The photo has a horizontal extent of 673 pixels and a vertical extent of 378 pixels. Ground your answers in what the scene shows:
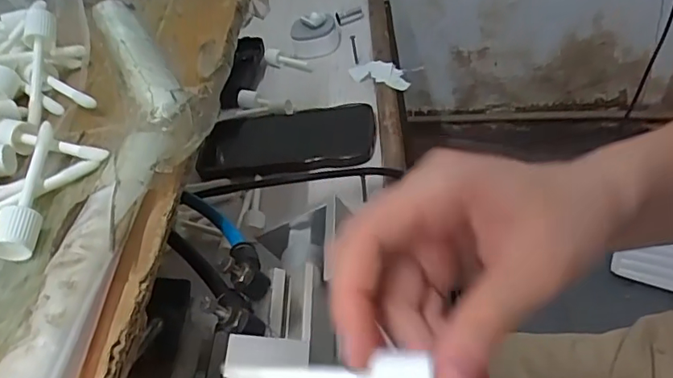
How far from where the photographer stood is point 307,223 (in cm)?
31.1

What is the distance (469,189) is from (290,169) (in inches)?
12.11

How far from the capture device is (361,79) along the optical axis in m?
0.575

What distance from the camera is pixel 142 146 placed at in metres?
0.265

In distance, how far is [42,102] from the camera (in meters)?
0.327

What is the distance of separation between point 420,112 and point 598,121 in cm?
49.8

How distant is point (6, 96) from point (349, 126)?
0.295 metres

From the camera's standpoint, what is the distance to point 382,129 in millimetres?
498

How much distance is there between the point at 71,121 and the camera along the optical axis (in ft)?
1.039

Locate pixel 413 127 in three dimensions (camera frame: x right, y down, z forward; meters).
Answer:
(0.227, -0.182, 1.579)

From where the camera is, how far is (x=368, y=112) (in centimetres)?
51.7

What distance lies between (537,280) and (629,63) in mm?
1319

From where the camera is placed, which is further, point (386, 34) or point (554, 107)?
point (554, 107)

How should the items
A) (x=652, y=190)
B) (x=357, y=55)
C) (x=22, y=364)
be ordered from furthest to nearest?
(x=357, y=55) → (x=652, y=190) → (x=22, y=364)

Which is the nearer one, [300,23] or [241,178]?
[241,178]

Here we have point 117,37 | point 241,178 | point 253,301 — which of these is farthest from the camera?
point 241,178

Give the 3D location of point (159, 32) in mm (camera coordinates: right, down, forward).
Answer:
(-126, -111, 374)

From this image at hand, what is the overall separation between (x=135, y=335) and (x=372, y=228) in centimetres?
10.8

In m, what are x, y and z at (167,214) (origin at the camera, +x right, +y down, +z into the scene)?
(-0.081, 0.012, 0.248)

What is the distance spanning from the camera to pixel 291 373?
0.612 feet

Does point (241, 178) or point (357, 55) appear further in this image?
point (357, 55)

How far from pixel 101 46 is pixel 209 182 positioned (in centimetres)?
15.9

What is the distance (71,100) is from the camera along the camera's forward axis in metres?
0.321
